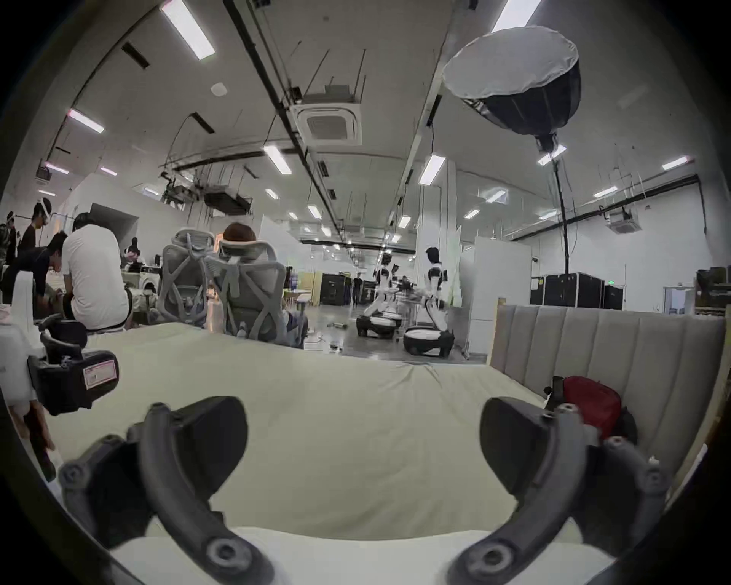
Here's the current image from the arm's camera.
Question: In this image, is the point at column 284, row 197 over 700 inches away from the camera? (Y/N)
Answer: N.

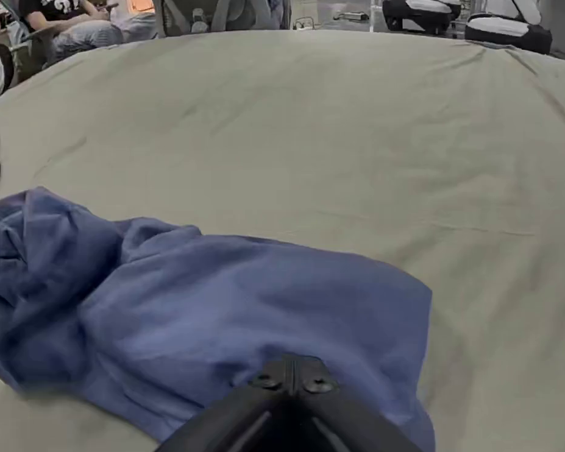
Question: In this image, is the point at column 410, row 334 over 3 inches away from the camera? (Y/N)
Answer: Y.

